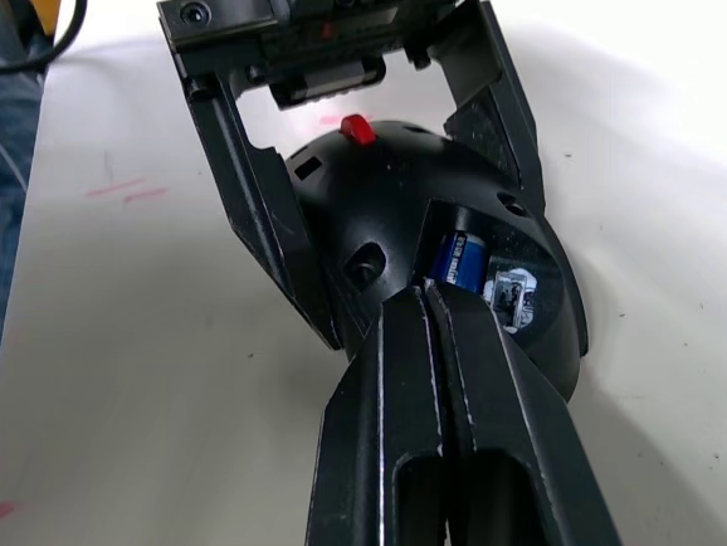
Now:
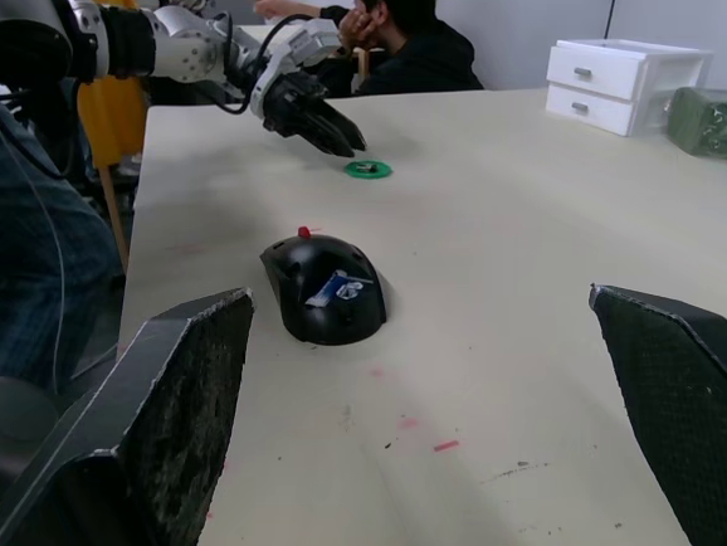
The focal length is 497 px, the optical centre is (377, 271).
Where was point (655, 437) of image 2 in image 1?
on the gripper
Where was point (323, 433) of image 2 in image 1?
out of view
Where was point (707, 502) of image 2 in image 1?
on the gripper
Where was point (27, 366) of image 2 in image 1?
hidden
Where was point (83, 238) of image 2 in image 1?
hidden
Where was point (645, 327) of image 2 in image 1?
on the gripper
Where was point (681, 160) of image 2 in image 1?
out of view
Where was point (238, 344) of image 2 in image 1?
on the gripper
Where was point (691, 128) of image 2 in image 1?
out of view
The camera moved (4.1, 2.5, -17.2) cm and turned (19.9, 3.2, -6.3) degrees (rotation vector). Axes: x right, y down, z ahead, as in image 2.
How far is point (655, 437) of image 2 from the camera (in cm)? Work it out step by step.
Match in image 1: it moves with the camera, so can't triangulate
Depth ~ 8.1 cm
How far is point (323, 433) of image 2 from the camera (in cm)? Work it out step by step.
Match in image 1: out of view, so can't triangulate
Depth ~ 21.2 cm
